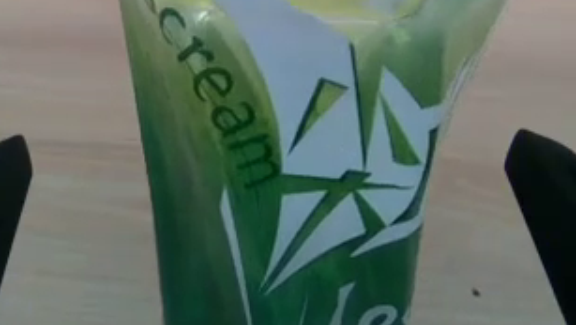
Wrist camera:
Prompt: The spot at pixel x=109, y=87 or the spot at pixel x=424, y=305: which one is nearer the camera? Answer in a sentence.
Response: Weighing the spot at pixel x=109, y=87 against the spot at pixel x=424, y=305 for camera distance, the nearer is the spot at pixel x=424, y=305.

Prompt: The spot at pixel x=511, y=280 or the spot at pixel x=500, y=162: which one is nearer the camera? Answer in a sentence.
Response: Weighing the spot at pixel x=511, y=280 against the spot at pixel x=500, y=162 for camera distance, the nearer is the spot at pixel x=511, y=280.

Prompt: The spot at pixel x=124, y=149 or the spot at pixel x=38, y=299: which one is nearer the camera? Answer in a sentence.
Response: Weighing the spot at pixel x=124, y=149 against the spot at pixel x=38, y=299 for camera distance, the nearer is the spot at pixel x=38, y=299.

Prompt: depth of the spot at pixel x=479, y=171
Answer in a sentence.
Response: In camera coordinates, the spot at pixel x=479, y=171 has a depth of 30.3 centimeters.

